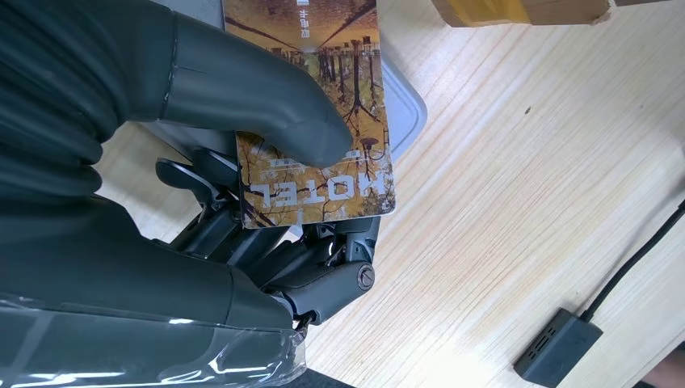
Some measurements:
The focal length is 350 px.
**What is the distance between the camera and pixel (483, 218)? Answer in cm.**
22

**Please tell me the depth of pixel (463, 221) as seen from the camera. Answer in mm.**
221

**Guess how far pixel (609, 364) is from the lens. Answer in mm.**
307

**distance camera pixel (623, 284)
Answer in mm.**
270

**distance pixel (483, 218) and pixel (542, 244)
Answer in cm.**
5

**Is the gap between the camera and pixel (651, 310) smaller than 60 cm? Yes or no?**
Yes.

